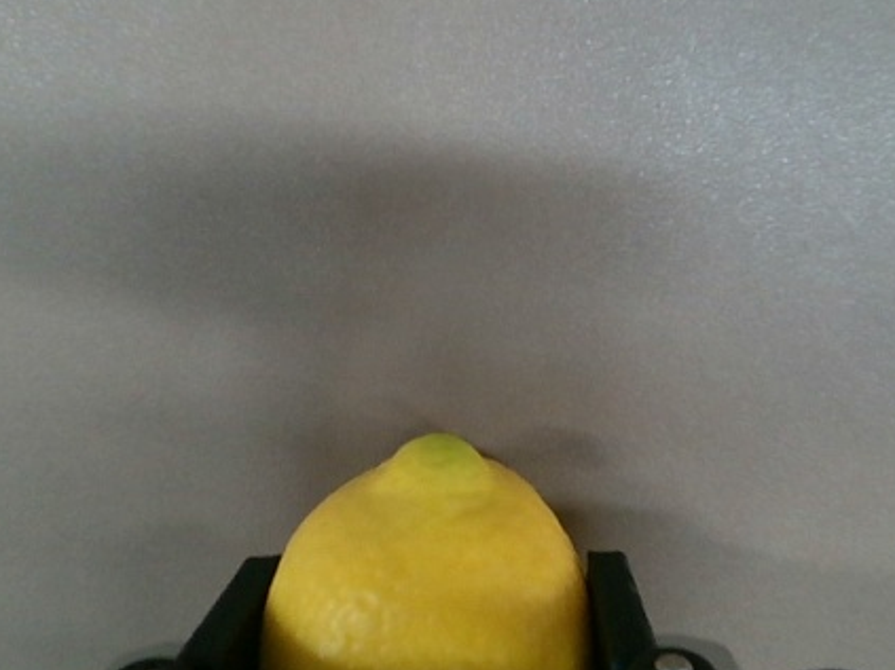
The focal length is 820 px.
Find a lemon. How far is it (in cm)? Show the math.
Position in the image: (428, 628)
Endpoints: (265, 615), (587, 615)
Size in pixels = 587 − 265 = 322 px
Real size ≈ 5.1 cm
Depth = focal length × real size ÷ size in pixels = 820 × 5.1 ÷ 322 = 13.0 cm
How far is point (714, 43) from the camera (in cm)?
15.6
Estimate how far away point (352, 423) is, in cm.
17.2
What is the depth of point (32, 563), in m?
0.183
